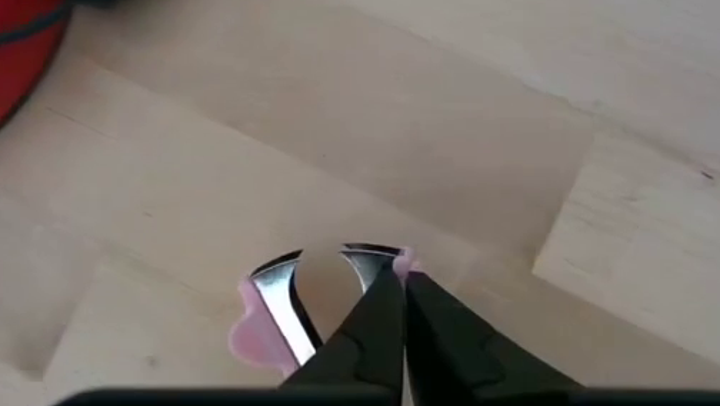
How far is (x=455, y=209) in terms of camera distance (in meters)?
0.130

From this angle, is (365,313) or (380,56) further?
(380,56)

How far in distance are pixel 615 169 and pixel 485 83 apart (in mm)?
43

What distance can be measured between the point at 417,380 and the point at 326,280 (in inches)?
2.00

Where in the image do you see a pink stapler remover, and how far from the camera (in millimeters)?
(280, 309), 131 millimeters

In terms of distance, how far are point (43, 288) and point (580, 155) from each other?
16.2 centimetres

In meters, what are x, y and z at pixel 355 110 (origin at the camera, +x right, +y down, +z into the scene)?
(-0.001, -0.026, 0.134)

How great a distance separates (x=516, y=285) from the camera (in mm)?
127

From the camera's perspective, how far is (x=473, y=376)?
0.199 feet

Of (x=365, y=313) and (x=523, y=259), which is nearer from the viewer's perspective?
(x=365, y=313)

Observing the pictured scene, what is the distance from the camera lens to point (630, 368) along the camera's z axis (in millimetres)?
123

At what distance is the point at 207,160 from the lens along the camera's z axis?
0.137 meters

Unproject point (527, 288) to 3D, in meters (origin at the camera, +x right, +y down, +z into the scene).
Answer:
(0.046, 0.023, 0.127)

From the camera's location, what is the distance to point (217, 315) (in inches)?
5.29

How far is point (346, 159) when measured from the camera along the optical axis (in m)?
0.133

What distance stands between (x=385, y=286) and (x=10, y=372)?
0.125 meters

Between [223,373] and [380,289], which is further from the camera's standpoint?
[223,373]

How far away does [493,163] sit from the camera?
0.129 metres
